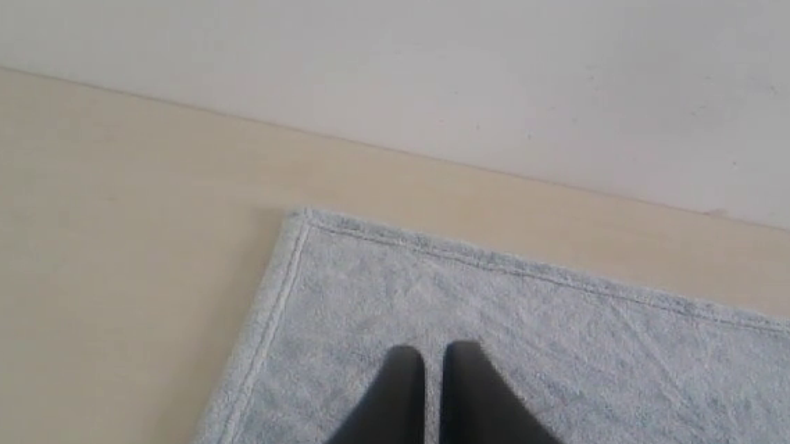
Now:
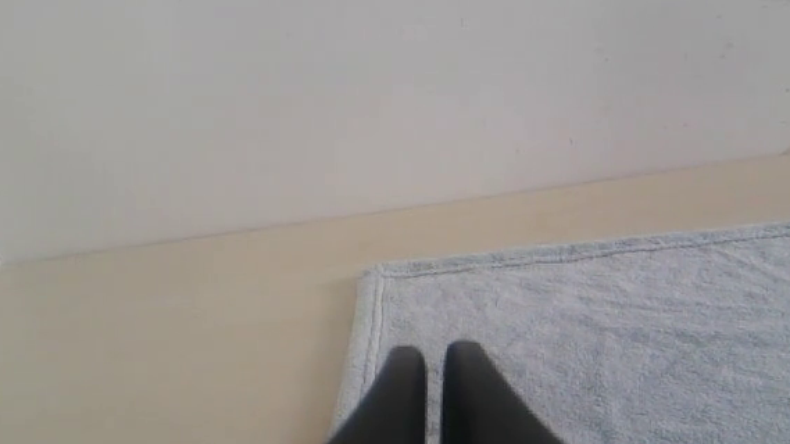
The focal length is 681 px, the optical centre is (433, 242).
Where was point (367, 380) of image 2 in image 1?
[264, 341]
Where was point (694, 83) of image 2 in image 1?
[658, 129]
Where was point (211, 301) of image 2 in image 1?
[129, 188]
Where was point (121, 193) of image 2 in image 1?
[59, 27]
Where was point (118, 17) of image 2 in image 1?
out of view
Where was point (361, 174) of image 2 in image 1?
[319, 97]
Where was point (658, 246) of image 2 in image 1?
[566, 281]
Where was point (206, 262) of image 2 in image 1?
[133, 135]
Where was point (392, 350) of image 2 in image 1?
[296, 314]
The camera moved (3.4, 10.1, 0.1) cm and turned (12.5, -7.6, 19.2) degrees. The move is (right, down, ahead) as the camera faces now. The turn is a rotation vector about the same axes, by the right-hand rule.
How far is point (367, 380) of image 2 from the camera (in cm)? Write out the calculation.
Same point in image 1: (264, 341)
Lens distortion: small
Corrected for the turn = (264, 341) rotated by (-12.5, 7.6, -19.2) degrees = (417, 532)
Parallax in y = 532 − 380 = 152 px
Pixels from centre = 532 − 242 = 290 px
Depth = (focal length × move down − pixels from centre × move ahead) / parallax = (681 × 10.1 − 290 × 0.1) / 152 = (6878.1 − 29) / 152 = 6849.1 / 152 = 45.1 cm
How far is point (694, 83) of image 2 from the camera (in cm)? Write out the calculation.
Same point in image 1: (658, 129)
Lens distortion: small
Corrected for the turn = (658, 129) rotated by (-12.5, 7.6, -19.2) degrees = (728, 190)
Parallax in y = 190 − 83 = 107 px
Pixels from centre = 190 − 242 = -52 px
Depth = (focal length × move down − pixels from centre × move ahead) / parallax = (681 × 10.1 − (-52) × 0.1) / 107 = (6878.1 − (-5.2)) / 107 = 6883.3 / 107 = 64.3 cm
